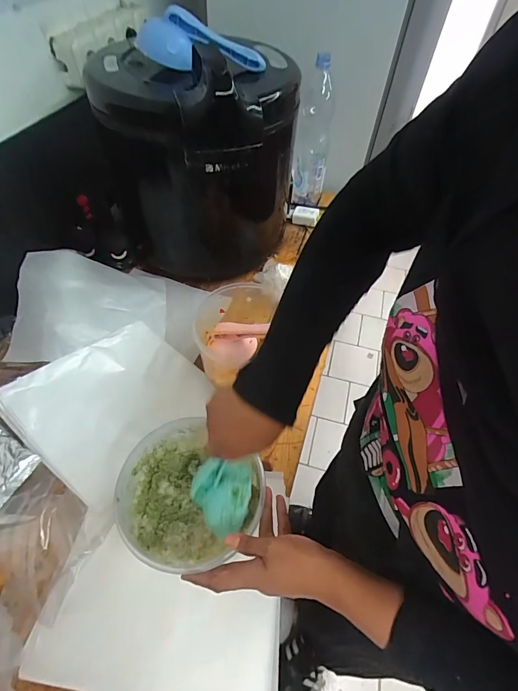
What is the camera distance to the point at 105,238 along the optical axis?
80.9cm

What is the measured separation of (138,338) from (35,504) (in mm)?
306

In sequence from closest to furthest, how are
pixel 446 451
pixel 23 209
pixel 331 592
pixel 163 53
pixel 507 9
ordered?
pixel 446 451, pixel 331 592, pixel 163 53, pixel 23 209, pixel 507 9

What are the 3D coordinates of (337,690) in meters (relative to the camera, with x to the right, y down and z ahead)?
(0.196, 0.867, 0.922)

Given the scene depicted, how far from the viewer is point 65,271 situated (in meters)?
0.675

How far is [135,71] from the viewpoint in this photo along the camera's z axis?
598 mm

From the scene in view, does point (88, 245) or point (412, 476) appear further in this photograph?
point (88, 245)

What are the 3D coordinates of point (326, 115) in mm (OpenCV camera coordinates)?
(159, -541, 863)

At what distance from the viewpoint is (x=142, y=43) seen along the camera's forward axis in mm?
571

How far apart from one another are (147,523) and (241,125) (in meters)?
0.582

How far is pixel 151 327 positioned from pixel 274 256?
334 mm

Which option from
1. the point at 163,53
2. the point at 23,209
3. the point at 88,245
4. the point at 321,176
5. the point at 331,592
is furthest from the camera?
the point at 321,176

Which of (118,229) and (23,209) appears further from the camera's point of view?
(118,229)

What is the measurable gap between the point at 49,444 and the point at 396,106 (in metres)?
1.042

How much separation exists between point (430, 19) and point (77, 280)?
92.7 centimetres

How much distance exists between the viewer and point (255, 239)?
81.5 cm

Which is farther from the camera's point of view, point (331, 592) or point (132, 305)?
point (132, 305)

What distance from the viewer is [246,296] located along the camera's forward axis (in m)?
0.763

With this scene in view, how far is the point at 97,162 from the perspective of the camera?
75.3 centimetres

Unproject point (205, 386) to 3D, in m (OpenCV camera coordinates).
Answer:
(-0.096, 0.074, 0.655)

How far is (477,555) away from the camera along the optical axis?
0.646ft

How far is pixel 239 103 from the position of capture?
1.695 ft

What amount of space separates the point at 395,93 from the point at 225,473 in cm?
93.1
